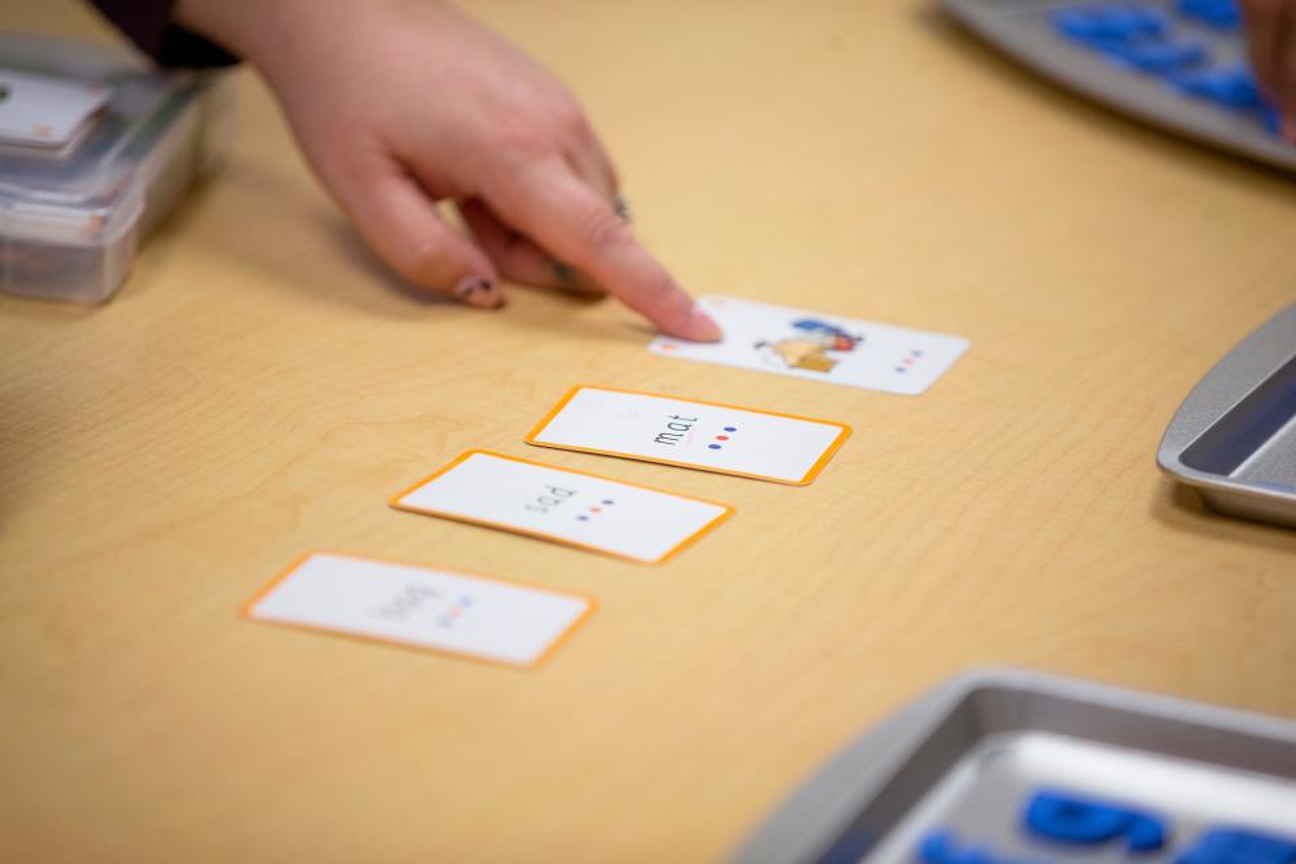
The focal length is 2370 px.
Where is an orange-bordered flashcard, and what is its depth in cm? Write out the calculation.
Position in the image: (420, 609)
Edge pixels: (261, 590), (582, 623)
Span in pixels = sqrt((582 - 261)**2 + (623 - 590)**2) = 323 px
Actual span ~ 8.3 cm
Depth = focal length * actual span / span in pixels = 2370 * 8.3 / 323 = 60.9 cm
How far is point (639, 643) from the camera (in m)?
0.601
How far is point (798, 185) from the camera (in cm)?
88.4
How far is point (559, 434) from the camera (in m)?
0.691
